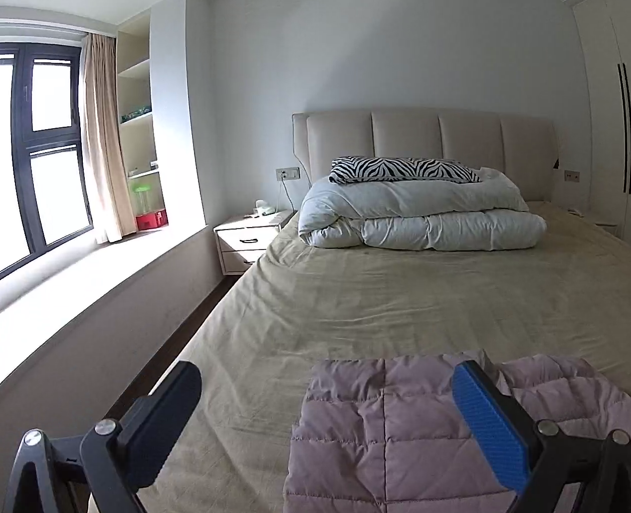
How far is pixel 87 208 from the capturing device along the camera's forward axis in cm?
188.0

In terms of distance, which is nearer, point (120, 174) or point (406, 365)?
point (406, 365)

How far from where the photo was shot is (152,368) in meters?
1.326

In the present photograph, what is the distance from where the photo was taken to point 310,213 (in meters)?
1.183

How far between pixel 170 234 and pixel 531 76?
113.36 inches

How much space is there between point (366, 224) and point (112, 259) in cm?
147.1

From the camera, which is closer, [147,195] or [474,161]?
[474,161]

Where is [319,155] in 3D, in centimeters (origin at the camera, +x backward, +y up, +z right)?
(-193.8, 66.6, 2.7)

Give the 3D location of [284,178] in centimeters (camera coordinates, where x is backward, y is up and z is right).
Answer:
(-220.7, 57.5, -23.0)

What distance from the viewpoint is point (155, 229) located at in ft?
6.834

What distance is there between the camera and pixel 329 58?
1.841 m

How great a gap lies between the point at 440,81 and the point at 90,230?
279.5cm

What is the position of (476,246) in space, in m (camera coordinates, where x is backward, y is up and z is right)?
(-1.037, 0.044, 0.605)

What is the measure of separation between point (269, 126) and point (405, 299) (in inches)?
70.68

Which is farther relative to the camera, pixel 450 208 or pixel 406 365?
pixel 450 208

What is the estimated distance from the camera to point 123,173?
6.407 ft

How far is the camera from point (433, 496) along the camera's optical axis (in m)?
0.216

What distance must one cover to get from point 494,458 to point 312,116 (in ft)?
6.960

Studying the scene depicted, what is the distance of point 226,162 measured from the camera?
2.238 metres

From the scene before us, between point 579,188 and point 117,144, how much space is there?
3687mm

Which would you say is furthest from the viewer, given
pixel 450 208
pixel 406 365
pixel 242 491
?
pixel 450 208

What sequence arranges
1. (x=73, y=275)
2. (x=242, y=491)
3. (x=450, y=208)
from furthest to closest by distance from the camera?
(x=73, y=275) > (x=450, y=208) > (x=242, y=491)

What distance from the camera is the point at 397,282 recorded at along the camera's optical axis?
870 mm
